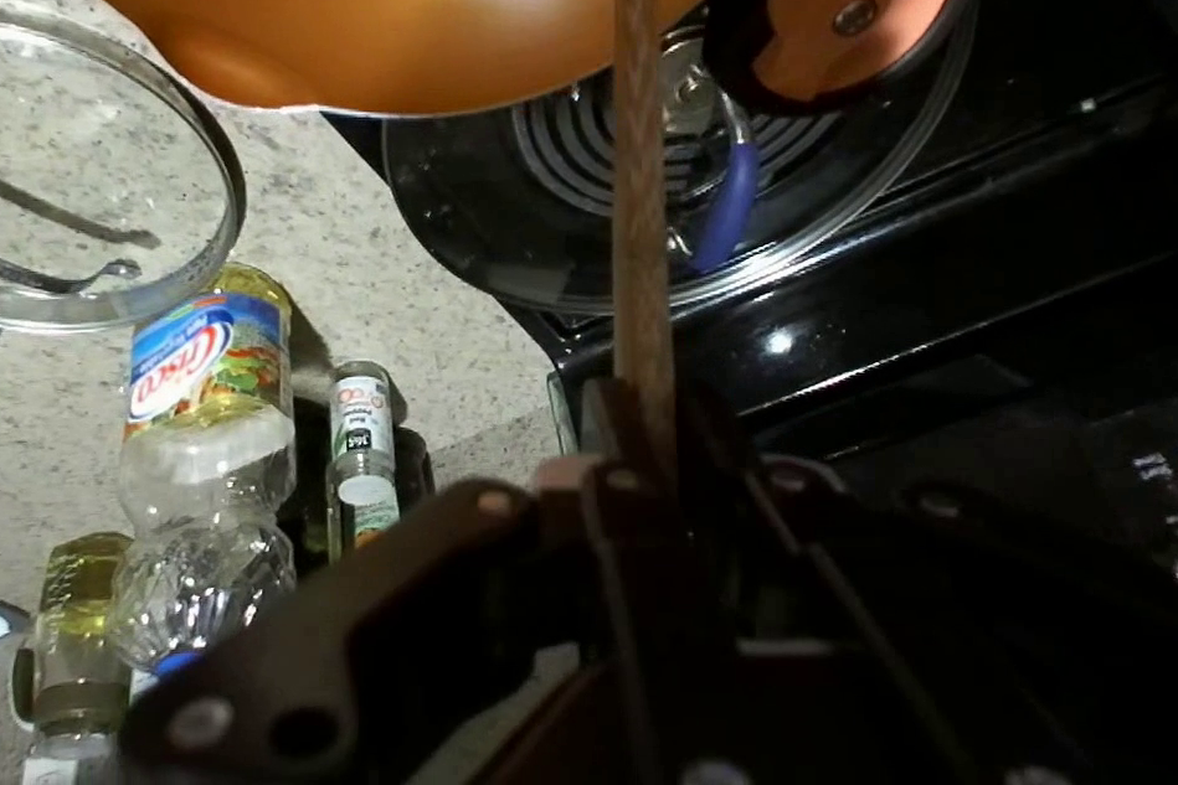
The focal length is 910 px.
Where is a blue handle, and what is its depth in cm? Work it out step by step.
Location: (734, 197)
Edge pixels: (708, 271), (752, 144)
Size in the image = √((752 − 708)² + (271 − 144)²) = 134 px
Real size ≈ 6.5 cm
Distance = focal length × real size ÷ size in the image = 910 × 6.5 ÷ 134 = 44.1 cm
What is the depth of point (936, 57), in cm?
48.0
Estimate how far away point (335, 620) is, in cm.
9.7
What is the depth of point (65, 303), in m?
0.589
